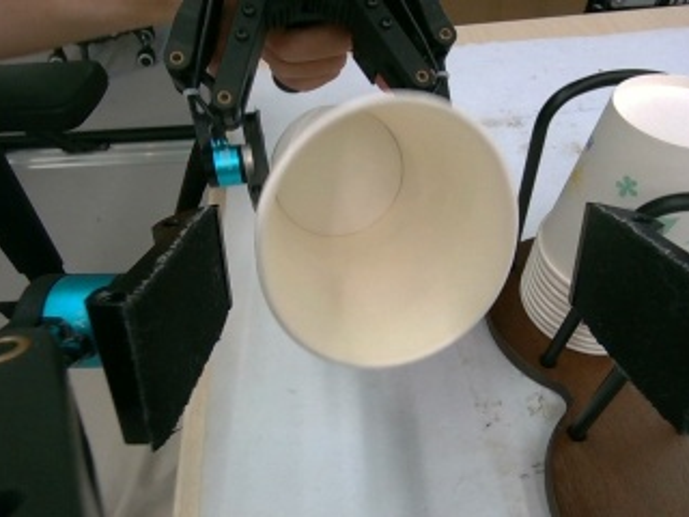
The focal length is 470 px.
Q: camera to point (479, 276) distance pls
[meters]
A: about 0.137 m
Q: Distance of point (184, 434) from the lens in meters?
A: about 0.243 m
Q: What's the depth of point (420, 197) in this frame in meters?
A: about 0.172 m
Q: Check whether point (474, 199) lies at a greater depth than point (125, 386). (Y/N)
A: Y
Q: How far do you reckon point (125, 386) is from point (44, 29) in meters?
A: about 0.309 m
